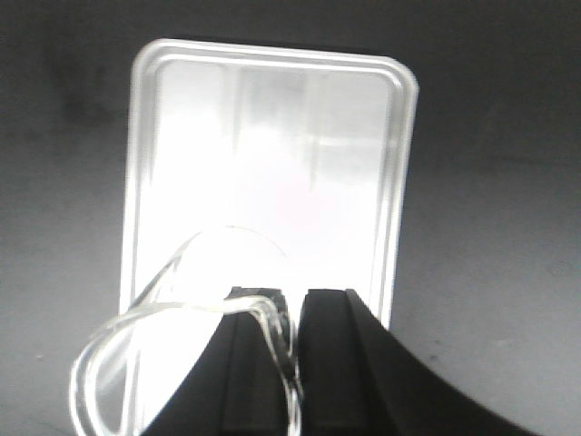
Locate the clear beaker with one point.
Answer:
[126, 320]

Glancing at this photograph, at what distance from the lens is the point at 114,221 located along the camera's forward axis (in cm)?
26.2

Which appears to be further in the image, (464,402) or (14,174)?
(14,174)

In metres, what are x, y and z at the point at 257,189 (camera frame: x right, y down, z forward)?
(-0.018, -0.008, 0.252)

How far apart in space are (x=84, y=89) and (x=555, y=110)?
0.259 metres

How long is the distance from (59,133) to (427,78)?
208 millimetres

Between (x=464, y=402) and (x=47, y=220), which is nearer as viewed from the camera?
(x=464, y=402)

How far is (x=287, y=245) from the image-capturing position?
0.255 m

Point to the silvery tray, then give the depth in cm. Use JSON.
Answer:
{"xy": [272, 56], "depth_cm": 24.6}

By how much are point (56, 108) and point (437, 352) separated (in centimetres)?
25.8

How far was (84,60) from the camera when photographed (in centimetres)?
25.5

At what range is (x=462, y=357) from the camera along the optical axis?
260mm

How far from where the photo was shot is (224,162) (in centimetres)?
25.2

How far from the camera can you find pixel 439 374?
0.261 meters

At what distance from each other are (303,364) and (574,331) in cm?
23.7

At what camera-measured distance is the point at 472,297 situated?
0.841 ft

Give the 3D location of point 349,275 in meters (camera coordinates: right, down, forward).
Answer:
(0.034, 0.040, 0.254)

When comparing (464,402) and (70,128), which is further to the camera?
(70,128)

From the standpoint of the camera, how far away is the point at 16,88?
10.17 inches
